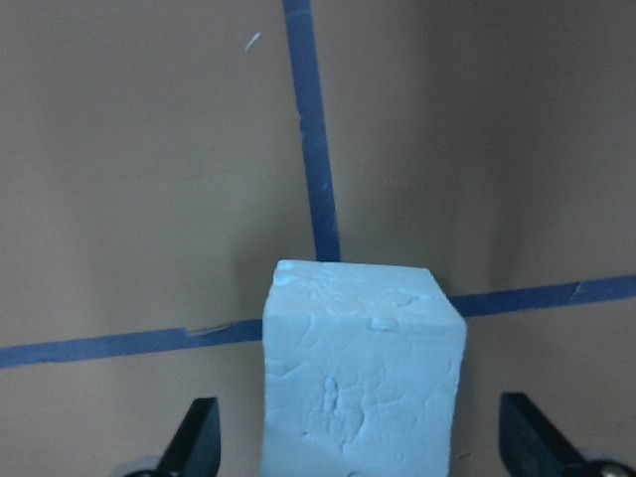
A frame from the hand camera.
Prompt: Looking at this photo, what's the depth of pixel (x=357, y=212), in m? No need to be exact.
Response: approximately 0.18 m

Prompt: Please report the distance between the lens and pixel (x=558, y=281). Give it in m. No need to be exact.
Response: approximately 0.19 m

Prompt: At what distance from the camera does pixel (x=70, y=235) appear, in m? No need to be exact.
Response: approximately 0.18 m

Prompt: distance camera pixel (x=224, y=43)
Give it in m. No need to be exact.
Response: approximately 0.17 m

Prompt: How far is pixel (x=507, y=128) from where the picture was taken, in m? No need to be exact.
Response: approximately 0.17 m

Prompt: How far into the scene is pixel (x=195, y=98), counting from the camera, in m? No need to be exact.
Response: approximately 0.17 m

